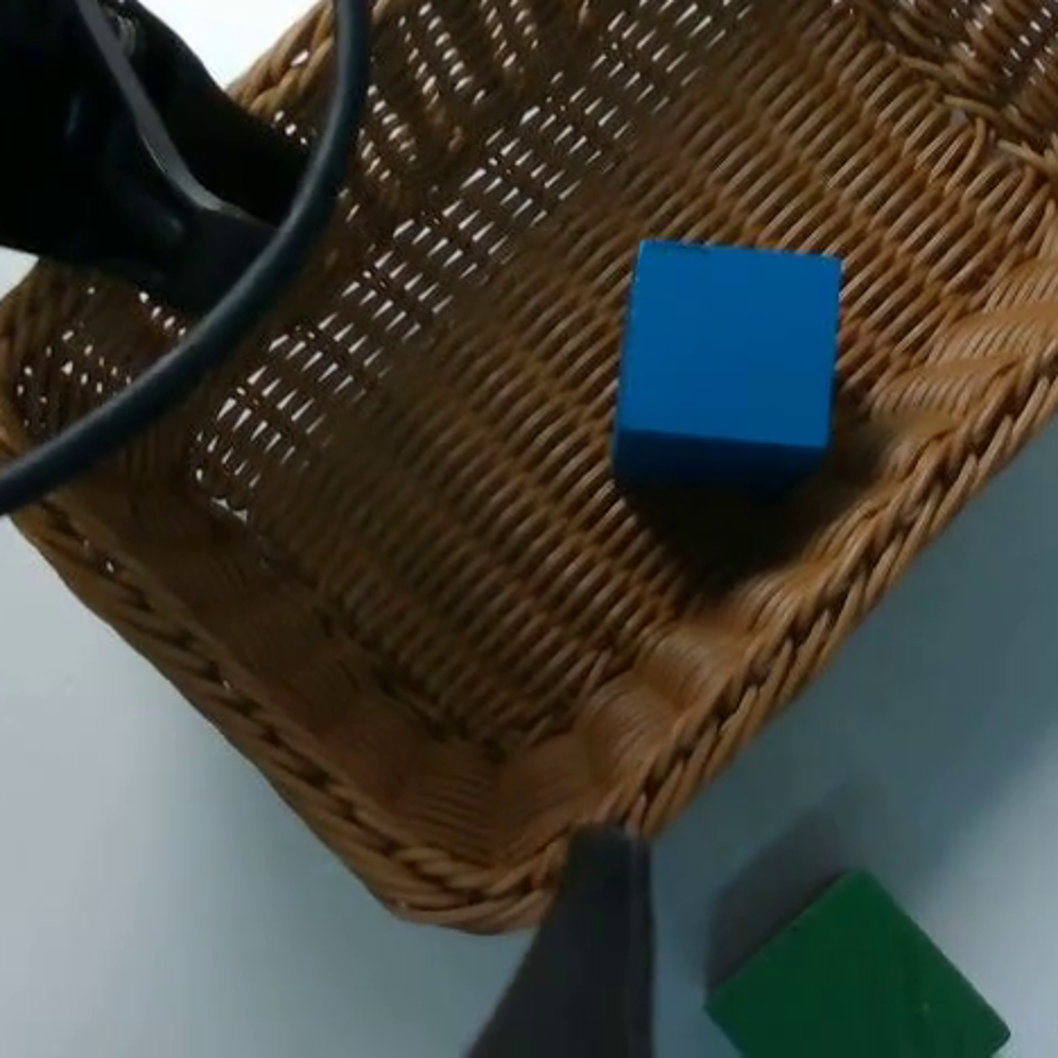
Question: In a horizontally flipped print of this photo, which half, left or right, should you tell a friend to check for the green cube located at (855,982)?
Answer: left

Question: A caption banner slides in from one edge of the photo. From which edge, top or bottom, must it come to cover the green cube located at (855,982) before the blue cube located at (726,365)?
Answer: bottom

